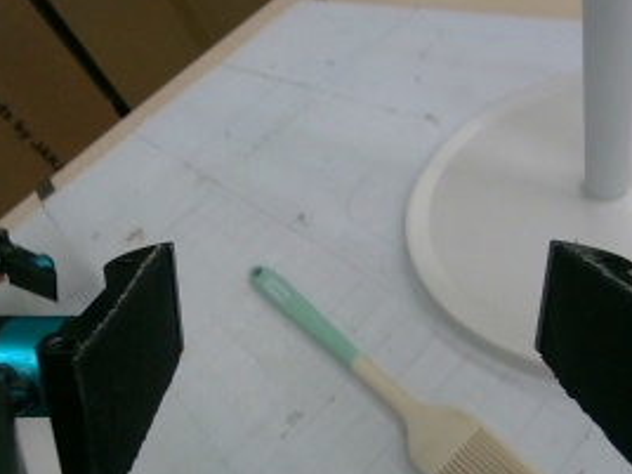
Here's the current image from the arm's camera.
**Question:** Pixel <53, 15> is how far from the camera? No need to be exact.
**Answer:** 174 cm

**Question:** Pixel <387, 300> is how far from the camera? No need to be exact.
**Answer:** 28 cm

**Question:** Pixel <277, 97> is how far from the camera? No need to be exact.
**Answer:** 49 cm

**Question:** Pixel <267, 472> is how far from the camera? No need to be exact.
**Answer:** 24 cm

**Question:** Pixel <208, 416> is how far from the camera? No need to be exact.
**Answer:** 27 cm

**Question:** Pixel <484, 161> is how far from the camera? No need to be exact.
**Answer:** 31 cm

